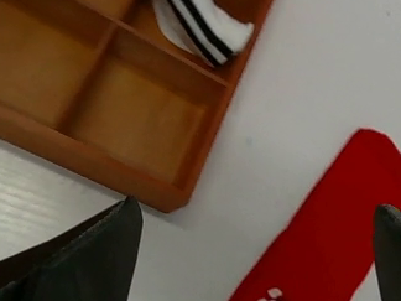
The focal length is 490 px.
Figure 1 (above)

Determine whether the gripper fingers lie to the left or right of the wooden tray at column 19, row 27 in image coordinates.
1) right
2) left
1
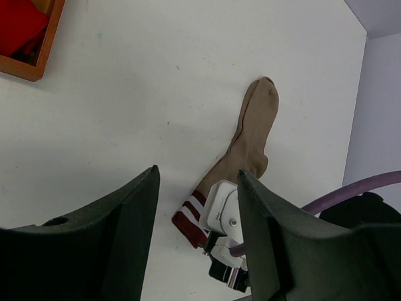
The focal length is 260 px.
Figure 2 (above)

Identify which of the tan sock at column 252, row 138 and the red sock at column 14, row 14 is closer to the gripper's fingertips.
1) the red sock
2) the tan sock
1
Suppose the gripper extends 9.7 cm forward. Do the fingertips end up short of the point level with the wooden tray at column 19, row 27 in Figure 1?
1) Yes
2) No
1
